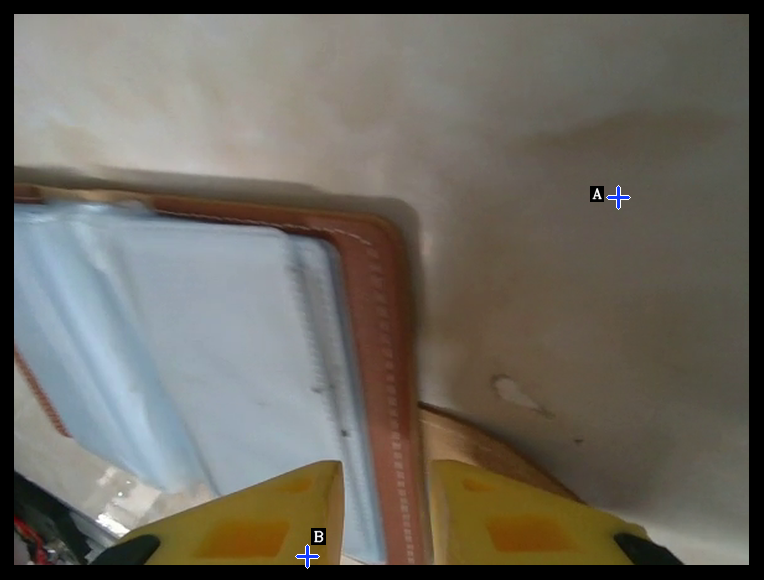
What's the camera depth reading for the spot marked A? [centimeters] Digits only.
6.3
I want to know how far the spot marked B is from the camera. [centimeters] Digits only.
5.9
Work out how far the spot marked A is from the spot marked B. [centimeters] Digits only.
6.0
